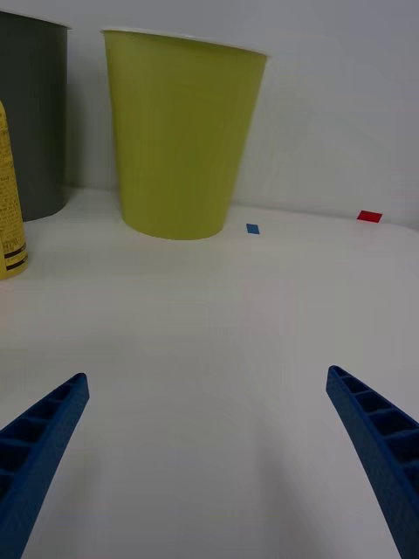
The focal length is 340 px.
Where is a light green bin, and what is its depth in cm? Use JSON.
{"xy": [182, 141], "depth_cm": 39.7}
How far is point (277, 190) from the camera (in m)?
0.624
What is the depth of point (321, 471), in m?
0.214
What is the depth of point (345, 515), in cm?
19.3
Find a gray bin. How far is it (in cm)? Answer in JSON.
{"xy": [30, 123], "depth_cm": 39.9}
